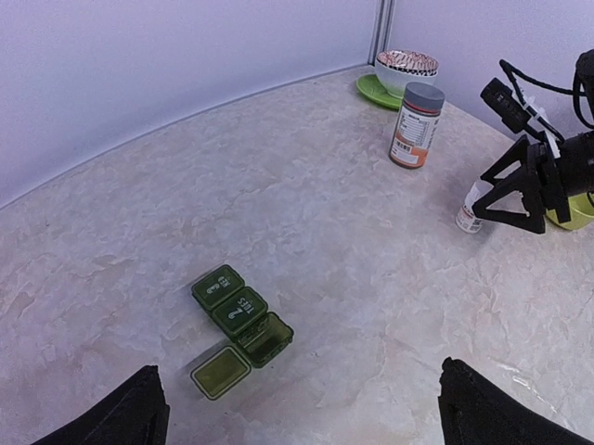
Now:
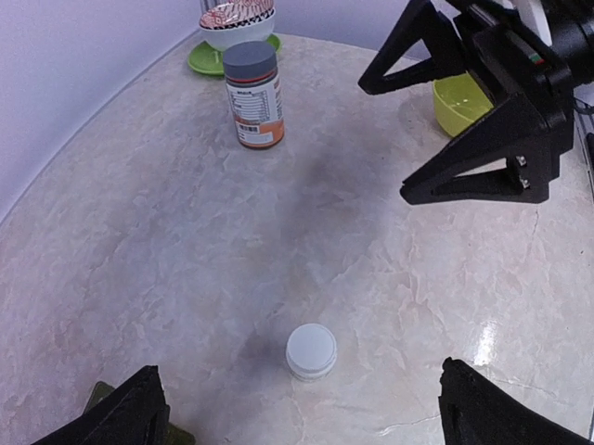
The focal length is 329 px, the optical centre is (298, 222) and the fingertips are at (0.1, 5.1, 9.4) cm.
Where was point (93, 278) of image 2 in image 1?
[240, 198]
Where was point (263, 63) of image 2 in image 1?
[435, 101]
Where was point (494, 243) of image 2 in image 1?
[556, 296]
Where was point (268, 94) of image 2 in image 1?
[429, 126]
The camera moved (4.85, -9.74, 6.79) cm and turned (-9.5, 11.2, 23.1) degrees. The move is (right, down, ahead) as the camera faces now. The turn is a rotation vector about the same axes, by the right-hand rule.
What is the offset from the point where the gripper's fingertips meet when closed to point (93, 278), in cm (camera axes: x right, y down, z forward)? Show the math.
In image 1: (240, 198)
Lens distortion: too large to triangulate
Estimated depth ≈ 27.4 cm
Right of the camera ≈ -19.9 cm
Down from the camera ≈ 5.4 cm
Offset = (right, down, depth) - fingertips = (-19.9, 5.4, 27.4) - (0.1, 5.1, 9.4) = (-20.0, 0.3, 18.0) cm
Is that point where the fingertips would close? no
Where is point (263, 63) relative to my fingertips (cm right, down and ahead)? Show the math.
In image 1: (435, 101)
Lens distortion: too large to triangulate
Estimated depth ≈ 26.8 cm
Right of the camera ≈ -3.1 cm
Down from the camera ≈ -14.2 cm
Offset = (right, down, depth) - fingertips = (-3.1, -14.2, 26.8) - (0.1, 5.1, 9.4) = (-3.2, -19.3, 17.4) cm
Is that point where the fingertips would close? no
